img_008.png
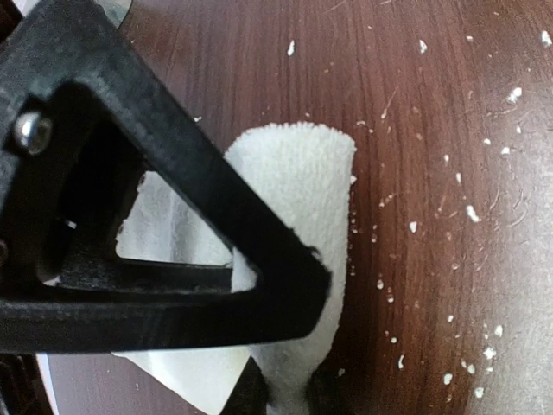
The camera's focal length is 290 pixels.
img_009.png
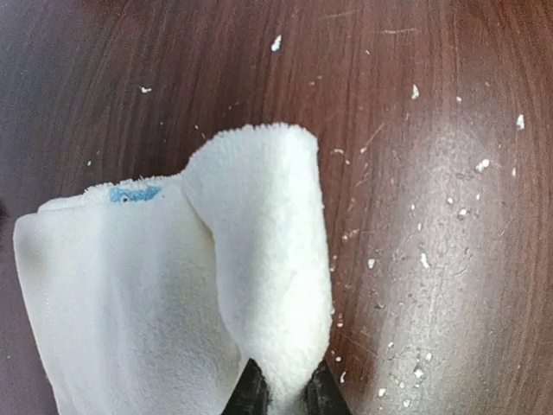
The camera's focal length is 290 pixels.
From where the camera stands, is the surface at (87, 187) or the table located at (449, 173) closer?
The table located at (449, 173)

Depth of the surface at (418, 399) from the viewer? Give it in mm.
98 millimetres

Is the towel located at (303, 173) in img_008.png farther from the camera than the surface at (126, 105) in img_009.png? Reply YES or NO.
NO

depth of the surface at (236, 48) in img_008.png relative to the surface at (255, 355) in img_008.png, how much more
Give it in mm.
70 millimetres

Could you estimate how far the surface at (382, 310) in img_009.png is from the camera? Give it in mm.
103 millimetres

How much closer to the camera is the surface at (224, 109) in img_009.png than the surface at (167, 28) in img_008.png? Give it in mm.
90 millimetres

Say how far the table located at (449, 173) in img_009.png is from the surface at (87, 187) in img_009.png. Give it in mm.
170 millimetres

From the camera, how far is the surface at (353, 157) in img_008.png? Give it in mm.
107 millimetres

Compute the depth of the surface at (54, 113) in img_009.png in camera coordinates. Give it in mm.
139 millimetres

